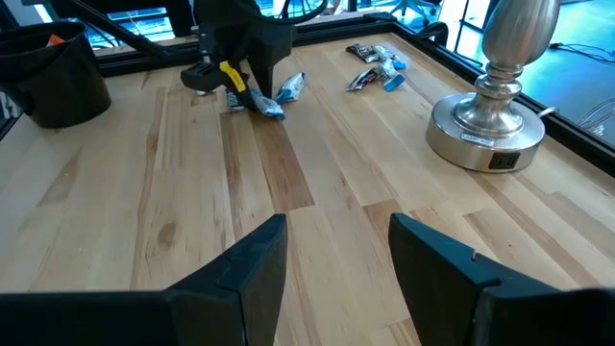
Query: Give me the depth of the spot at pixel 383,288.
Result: 10.2 inches
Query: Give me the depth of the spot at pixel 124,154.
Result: 16.4 inches
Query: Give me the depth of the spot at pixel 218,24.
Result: 12.8 inches
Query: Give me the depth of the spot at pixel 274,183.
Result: 14.2 inches
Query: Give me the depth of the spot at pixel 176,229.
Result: 12.5 inches
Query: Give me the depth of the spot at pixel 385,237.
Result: 11.7 inches
